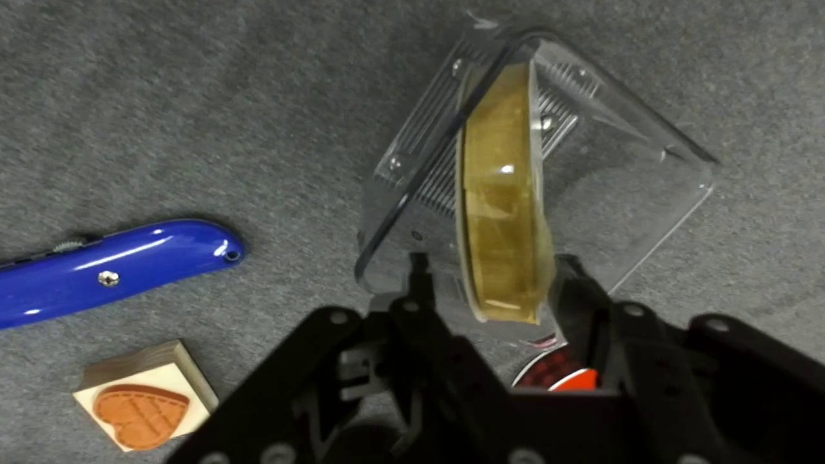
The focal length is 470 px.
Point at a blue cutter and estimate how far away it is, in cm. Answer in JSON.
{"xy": [129, 270], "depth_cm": 21.9}
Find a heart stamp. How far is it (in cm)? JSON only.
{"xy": [141, 412], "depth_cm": 25.0}
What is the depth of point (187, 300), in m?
0.250
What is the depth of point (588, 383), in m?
0.311
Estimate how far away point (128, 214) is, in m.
0.219
